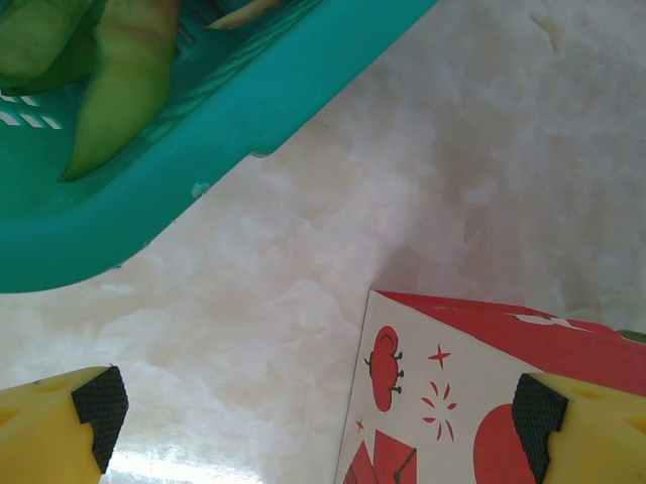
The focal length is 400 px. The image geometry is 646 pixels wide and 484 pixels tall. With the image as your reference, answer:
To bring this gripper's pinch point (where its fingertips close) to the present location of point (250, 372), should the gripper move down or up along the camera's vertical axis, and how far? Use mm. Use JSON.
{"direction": "down", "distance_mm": 29}

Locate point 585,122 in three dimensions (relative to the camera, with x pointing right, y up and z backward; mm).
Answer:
(170, 78, -248)

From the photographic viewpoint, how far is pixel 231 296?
19.0 cm

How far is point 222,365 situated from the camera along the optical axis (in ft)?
0.631

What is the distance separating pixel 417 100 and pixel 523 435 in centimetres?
17.0

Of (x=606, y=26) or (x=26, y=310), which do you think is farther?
(x=606, y=26)

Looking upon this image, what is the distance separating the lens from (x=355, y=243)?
208 millimetres

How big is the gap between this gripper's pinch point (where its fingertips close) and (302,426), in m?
0.130

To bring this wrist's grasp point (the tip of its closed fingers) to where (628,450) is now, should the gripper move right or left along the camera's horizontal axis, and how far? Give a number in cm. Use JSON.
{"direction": "right", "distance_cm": 4.8}

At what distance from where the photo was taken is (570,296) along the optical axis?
0.846 ft

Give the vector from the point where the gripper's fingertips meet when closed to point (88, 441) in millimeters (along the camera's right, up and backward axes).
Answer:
(-48, -7, 12)

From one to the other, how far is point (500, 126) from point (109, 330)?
231mm

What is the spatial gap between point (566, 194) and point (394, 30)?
0.212m

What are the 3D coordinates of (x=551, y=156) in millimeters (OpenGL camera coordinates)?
(145, 55, -242)

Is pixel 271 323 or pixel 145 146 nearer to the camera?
pixel 145 146

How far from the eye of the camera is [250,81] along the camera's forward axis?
8.2cm

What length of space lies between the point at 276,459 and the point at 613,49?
31.8cm

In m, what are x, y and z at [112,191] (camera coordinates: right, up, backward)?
(-0.039, 0.010, -0.076)

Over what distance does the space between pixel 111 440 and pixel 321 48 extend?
0.100 meters

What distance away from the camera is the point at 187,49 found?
0.522 ft

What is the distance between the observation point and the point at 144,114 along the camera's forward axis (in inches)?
4.32

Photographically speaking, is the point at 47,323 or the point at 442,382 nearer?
the point at 442,382

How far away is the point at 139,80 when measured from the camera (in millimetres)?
112

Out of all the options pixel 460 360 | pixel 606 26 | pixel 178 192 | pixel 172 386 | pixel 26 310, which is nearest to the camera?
pixel 178 192

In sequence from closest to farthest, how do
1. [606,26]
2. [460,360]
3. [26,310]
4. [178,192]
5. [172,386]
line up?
[178,192] → [460,360] → [26,310] → [172,386] → [606,26]

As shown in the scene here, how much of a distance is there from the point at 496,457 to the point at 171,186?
0.118 metres

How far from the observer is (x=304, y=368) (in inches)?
8.08
